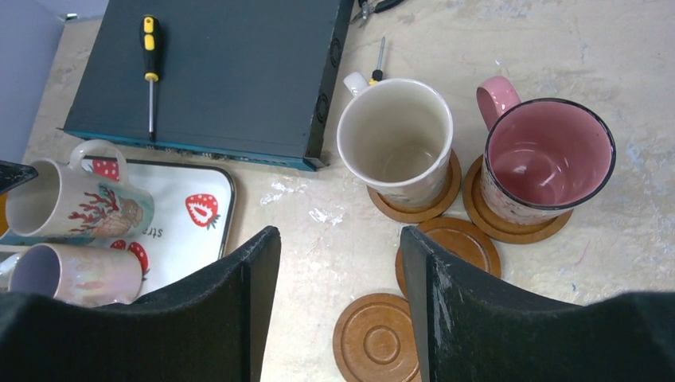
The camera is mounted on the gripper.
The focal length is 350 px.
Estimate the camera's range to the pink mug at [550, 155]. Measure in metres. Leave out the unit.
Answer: 0.346
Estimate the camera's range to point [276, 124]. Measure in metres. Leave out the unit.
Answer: 0.434
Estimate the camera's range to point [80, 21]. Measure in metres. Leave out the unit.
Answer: 0.682
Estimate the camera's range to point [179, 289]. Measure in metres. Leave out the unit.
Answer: 0.082
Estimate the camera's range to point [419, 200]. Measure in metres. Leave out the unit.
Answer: 0.343
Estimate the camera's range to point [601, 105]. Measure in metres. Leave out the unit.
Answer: 0.367
